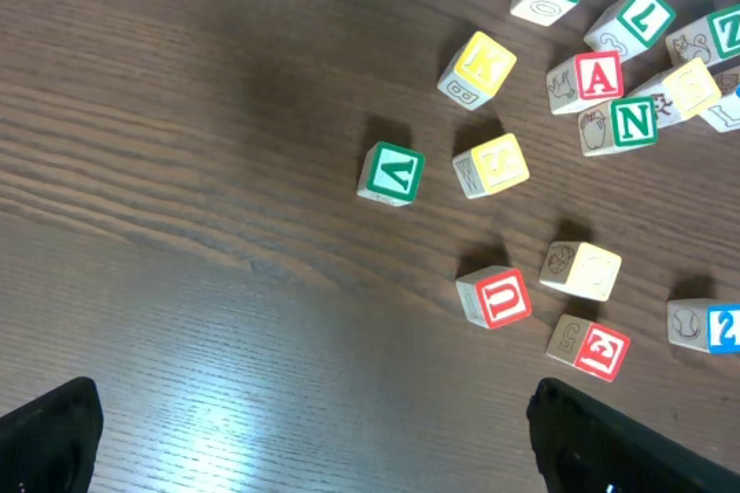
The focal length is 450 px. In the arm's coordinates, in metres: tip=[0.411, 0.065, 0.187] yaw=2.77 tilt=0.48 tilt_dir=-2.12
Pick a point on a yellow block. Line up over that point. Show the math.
Yellow block: at (487, 62)
Spot straight below the gripper: (281, 305)
Error right in the picture ≈ 0.121 m
Error up in the picture ≈ 0.150 m
Picture right, in the arm's axes = (cos(yaw), sin(yaw)) = (cos(2.77), sin(2.77)) = (-0.932, 0.363)
Picture up, in the arm's axes = (-sin(yaw), cos(yaw)) = (-0.363, -0.932)
Move = error right · picture right + error up · picture up = 0.121 · (-0.932, 0.363) + 0.150 · (-0.363, -0.932) = (-0.167, -0.096) m
Target = tip + move = (0.411, 0.065) + (-0.167, -0.096) = (0.244, -0.031) m
Distance to move = √((-0.167)² + (-0.096)²) = 0.193 m
Already lined up (within 0.02 m)? 0.193 ≥ 0.02, so no
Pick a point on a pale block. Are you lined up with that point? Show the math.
Pale block: at (580, 267)
Spot straight below the gripper: (281, 305)
Error right in the picture ≈ 0.183 m
Error up in the picture ≈ 0.027 m
Picture right, in the arm's axes = (cos(yaw), sin(yaw)) = (cos(2.77), sin(2.77)) = (-0.932, 0.363)
Picture up, in the arm's axes = (-sin(yaw), cos(yaw)) = (-0.363, -0.932)
Move = error right · picture right + error up · picture up = 0.183 · (-0.932, 0.363) + 0.027 · (-0.363, -0.932) = (-0.180, 0.041) m
Target = tip + move = (0.411, 0.065) + (-0.180, 0.041) = (0.231, 0.106) m
Distance to move = √((-0.180)² + 0.041²) = 0.185 m
Lined up (within 0.02 m)? 0.185 ≥ 0.02, so no
